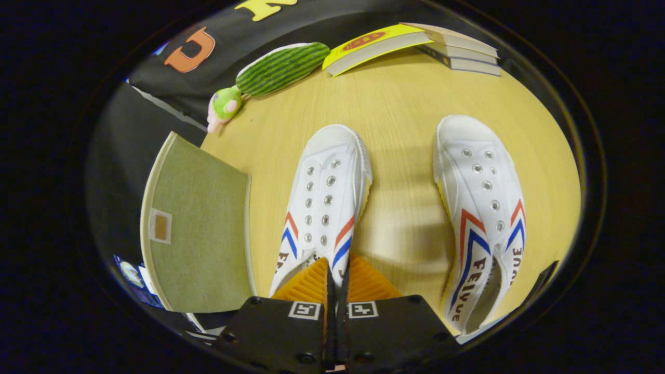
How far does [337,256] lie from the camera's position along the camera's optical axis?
0.121 m

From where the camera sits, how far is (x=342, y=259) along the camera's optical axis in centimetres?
12.1

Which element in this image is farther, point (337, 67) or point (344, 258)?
point (337, 67)

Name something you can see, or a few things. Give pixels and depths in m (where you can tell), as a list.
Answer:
- counter [405,104]: 0.211 m
- books [409,40]

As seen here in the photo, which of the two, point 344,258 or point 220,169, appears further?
point 220,169

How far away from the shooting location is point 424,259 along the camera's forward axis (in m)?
0.145

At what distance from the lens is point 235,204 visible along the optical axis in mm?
241

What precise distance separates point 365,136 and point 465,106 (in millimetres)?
173

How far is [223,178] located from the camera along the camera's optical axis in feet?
0.736

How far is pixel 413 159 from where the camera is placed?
0.600ft

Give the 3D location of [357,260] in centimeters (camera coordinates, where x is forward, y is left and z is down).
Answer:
(13.2, -1.6, 6.4)

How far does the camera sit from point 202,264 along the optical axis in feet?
0.481

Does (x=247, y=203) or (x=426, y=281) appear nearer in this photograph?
(x=426, y=281)

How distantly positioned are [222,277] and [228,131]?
1.726 ft

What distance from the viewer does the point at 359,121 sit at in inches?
9.23

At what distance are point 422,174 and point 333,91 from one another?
0.868ft

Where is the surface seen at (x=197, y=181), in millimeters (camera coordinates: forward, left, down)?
(175, 193, -20)

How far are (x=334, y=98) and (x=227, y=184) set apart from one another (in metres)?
0.261
